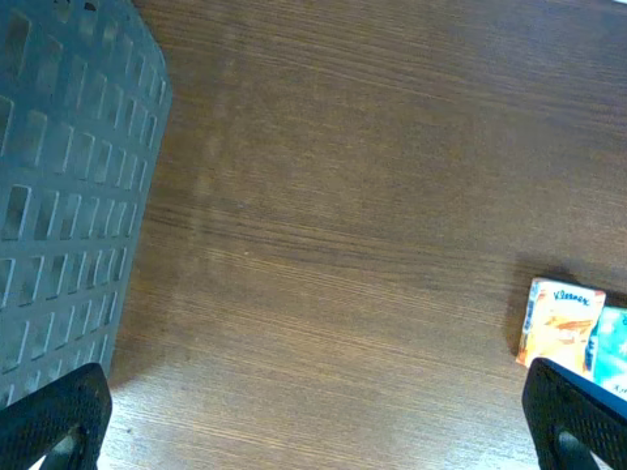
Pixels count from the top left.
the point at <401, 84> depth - 383 mm
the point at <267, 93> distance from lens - 391 mm
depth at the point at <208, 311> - 390 mm
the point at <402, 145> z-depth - 382 mm
